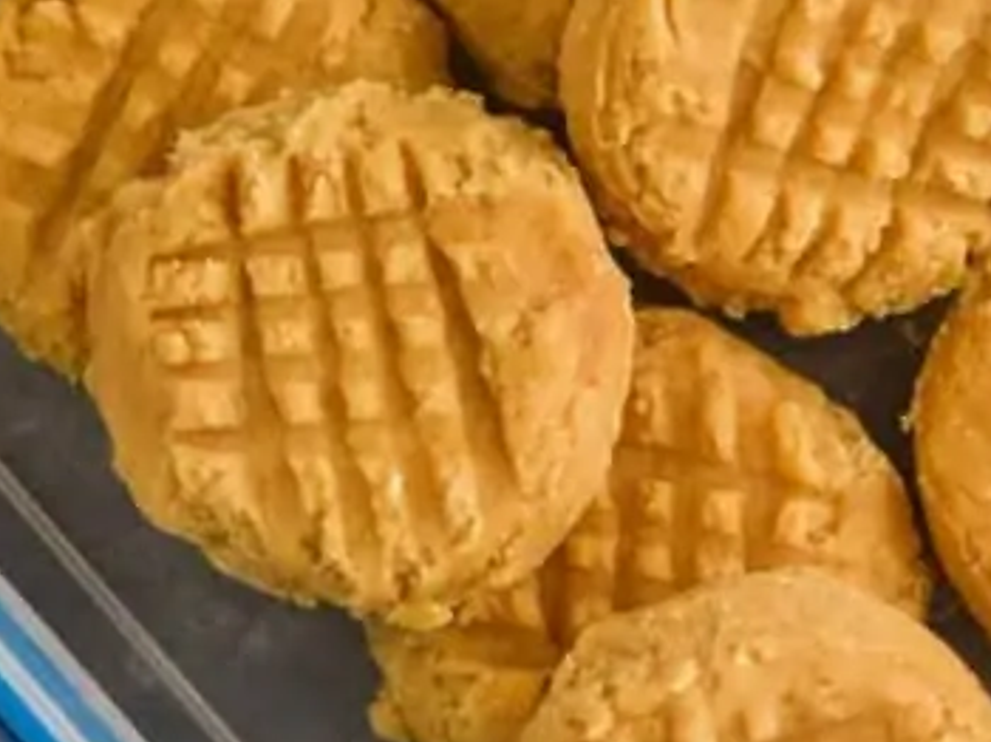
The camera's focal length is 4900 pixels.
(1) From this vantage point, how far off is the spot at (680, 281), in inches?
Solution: Looks like 22.3 in.
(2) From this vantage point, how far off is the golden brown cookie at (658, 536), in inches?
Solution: Looks like 22.2 in.
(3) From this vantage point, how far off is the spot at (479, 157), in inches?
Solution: Looks like 21.4 in.
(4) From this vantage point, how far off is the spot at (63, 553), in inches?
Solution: Looks like 23.3 in.
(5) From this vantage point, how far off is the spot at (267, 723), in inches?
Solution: Looks like 23.2 in.
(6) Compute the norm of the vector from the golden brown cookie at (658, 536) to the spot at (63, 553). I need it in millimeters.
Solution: 78 mm or so.
